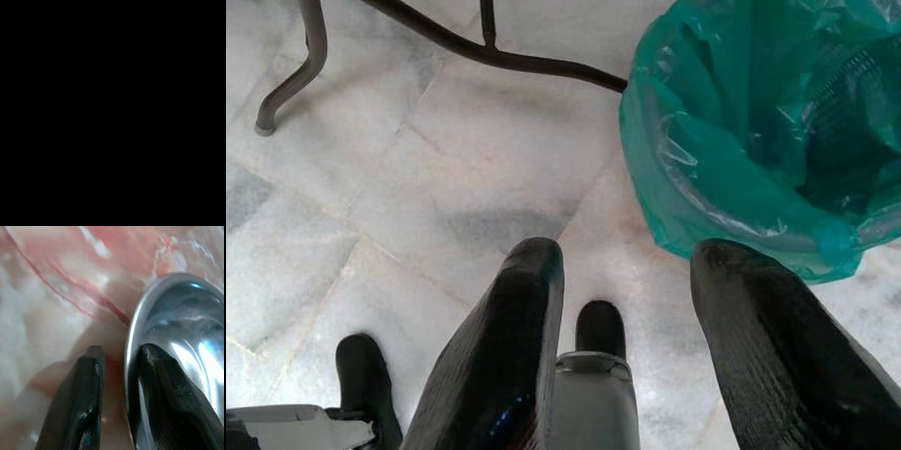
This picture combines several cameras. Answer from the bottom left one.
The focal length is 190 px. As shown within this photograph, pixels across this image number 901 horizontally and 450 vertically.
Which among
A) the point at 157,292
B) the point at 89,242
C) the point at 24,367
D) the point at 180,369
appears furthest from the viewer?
the point at 89,242

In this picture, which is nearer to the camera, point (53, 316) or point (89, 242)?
point (53, 316)

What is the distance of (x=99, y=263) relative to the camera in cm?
15.9

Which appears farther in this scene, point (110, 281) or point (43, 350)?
point (110, 281)

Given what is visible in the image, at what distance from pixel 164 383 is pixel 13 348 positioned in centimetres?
8.0

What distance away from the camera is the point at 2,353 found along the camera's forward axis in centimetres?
9.7

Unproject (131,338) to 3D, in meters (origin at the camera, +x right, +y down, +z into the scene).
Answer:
(0.010, 0.000, 0.098)

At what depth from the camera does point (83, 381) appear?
0.067m

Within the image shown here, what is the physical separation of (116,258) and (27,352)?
0.119 m

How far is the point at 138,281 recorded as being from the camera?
18.2cm

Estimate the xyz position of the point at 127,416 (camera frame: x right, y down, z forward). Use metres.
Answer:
(0.007, 0.035, 0.083)

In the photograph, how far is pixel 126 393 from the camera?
0.087m

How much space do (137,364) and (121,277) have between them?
0.104 m

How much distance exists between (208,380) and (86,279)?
0.146 metres

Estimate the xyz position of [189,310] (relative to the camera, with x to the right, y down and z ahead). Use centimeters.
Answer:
(6.8, -2.4, 16.8)

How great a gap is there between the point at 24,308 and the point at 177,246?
230 mm

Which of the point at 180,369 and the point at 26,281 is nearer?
the point at 180,369

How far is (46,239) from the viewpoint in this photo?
13.6 cm

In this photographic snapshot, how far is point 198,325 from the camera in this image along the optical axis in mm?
176

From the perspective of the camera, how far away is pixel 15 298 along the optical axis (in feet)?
0.362

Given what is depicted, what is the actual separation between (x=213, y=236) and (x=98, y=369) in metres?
0.413

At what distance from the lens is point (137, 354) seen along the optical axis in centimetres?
9.4

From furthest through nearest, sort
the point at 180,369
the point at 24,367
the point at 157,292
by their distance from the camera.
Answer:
the point at 157,292
the point at 24,367
the point at 180,369
